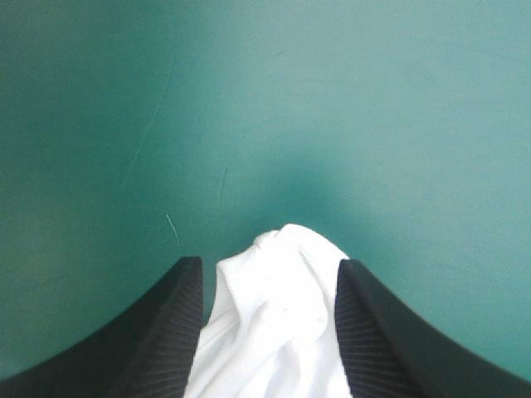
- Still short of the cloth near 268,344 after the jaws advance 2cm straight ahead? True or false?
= True.
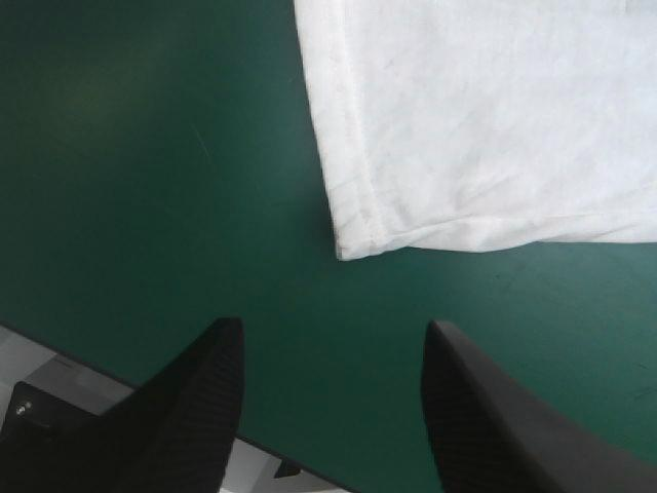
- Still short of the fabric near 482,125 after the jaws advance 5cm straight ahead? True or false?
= True.
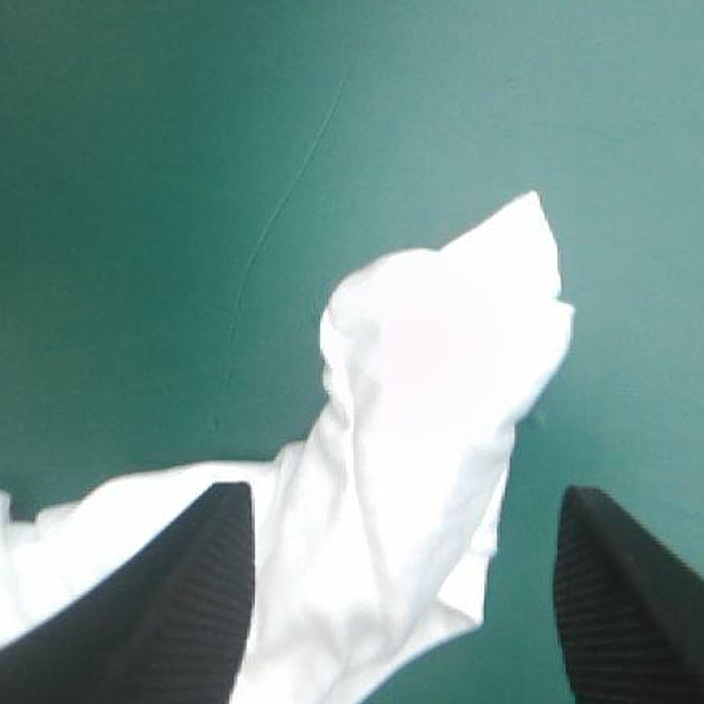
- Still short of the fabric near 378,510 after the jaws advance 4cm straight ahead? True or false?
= True.
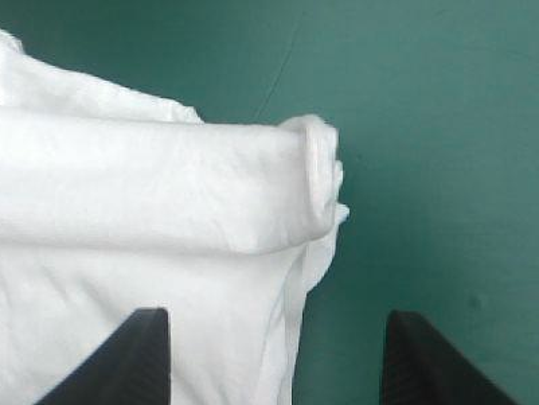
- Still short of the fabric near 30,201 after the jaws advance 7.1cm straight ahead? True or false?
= True.
